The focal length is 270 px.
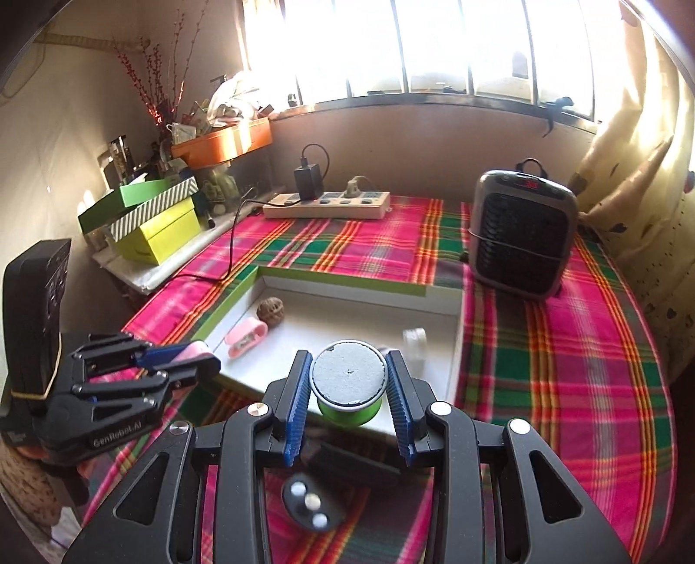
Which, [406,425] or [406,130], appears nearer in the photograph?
[406,425]

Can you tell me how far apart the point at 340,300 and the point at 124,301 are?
1070 mm

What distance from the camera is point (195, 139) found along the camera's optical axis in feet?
1.595

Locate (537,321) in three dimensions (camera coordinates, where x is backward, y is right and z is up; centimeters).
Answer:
(-23.0, 20.4, -3.2)

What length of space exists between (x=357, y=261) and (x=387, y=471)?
10.36 inches

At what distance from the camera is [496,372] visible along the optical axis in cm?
20.1

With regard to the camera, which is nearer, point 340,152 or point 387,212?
point 387,212

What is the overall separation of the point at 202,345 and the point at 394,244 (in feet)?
0.955

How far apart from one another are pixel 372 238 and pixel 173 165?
0.613m

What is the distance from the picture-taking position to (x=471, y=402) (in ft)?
0.608

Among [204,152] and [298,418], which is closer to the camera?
[298,418]

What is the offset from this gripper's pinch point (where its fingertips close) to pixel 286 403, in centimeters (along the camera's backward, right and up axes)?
(4.7, -2.1, -0.1)

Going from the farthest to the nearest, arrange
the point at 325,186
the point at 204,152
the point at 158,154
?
the point at 158,154
the point at 325,186
the point at 204,152

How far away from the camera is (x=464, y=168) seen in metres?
0.479

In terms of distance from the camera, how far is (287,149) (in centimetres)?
63.8

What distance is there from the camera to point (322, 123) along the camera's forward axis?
0.558 meters

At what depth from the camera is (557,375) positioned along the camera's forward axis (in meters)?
0.179

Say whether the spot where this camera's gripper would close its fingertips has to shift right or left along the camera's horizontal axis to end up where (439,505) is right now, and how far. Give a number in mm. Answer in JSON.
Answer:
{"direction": "right", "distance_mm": 21}

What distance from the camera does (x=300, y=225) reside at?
0.479m

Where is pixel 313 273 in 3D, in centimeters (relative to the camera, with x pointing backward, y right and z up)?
(-29.1, -3.5, 1.9)

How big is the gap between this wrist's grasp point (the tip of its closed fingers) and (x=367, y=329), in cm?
13.2

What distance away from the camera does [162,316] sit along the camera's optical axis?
12.86 inches

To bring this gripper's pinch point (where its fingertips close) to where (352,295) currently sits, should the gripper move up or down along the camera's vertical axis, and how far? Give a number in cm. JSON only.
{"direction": "up", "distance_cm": 3.2}

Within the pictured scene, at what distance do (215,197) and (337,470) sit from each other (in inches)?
27.16

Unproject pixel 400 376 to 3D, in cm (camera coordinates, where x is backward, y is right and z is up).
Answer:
(-9.7, 2.1, -3.3)

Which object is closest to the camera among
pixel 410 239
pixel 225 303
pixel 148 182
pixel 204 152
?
pixel 225 303

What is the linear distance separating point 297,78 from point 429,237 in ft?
1.768
